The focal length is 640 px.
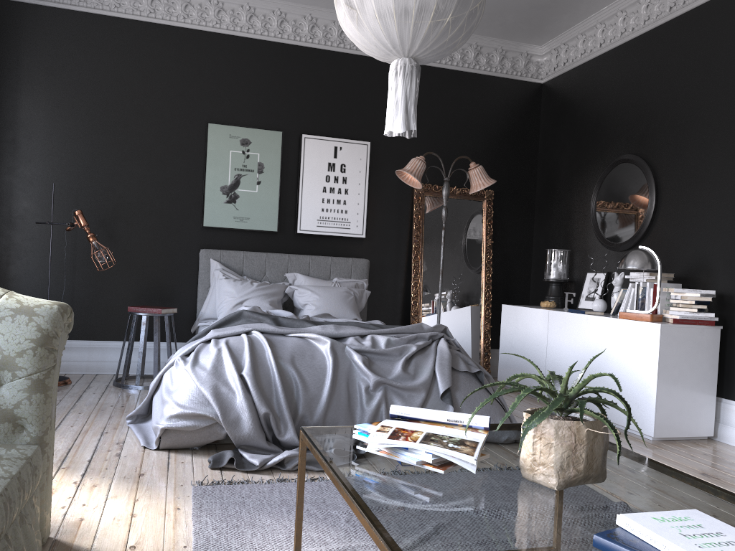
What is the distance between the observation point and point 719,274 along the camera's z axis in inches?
196

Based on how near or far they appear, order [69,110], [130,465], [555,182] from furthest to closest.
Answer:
1. [555,182]
2. [69,110]
3. [130,465]

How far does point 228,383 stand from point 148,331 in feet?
9.49

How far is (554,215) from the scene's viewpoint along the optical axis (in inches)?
285

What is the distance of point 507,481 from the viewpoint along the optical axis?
5.89 feet

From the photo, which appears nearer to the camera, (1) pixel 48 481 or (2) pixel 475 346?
(1) pixel 48 481

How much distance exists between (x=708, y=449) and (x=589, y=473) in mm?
3475

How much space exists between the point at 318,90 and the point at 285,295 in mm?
2278

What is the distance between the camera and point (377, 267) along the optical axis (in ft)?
23.3

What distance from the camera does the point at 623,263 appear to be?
503 cm

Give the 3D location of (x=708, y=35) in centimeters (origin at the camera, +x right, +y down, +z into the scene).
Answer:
(279, -207, 520)

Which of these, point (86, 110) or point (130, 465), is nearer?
point (130, 465)

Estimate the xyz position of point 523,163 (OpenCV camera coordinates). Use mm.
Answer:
(1858, -1488, 7573)

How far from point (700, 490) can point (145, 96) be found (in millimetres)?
6072

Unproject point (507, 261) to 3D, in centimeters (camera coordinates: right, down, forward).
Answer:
(167, -32, 756)

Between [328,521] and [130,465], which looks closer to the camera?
[328,521]

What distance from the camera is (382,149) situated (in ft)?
23.2

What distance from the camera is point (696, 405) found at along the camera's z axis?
4787 mm

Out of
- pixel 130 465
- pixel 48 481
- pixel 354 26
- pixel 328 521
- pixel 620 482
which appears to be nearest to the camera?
pixel 620 482

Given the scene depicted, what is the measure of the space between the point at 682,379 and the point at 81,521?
4.11 m

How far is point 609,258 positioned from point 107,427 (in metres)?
4.75

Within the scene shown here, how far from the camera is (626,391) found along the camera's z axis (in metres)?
4.99

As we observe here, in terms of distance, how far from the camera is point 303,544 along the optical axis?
261 cm
